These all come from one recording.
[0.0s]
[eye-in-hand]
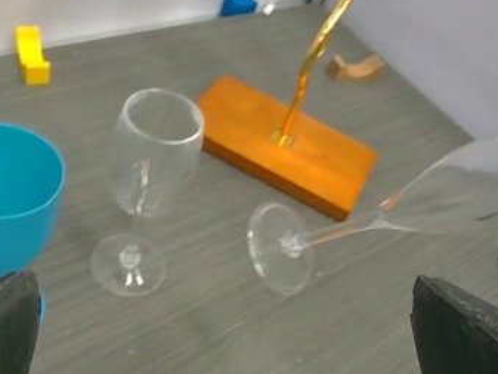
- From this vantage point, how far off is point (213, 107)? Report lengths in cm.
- 73.7 cm
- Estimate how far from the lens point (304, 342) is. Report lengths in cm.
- 57.2 cm
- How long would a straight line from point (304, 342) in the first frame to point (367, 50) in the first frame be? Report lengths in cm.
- 54.3 cm
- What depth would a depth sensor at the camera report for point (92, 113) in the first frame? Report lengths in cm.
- 70.3 cm
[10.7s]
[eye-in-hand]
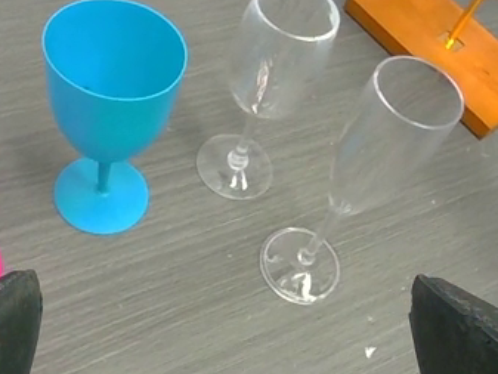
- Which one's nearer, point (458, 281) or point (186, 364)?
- point (186, 364)
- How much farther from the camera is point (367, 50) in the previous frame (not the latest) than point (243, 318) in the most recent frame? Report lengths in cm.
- 49.2 cm
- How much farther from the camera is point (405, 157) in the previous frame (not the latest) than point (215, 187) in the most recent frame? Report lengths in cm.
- 27.1 cm
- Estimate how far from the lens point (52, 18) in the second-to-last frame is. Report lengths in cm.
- 76.9 cm
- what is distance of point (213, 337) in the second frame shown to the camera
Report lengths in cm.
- 46.6 cm
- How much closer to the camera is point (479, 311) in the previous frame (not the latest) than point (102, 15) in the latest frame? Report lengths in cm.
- 28.8 cm
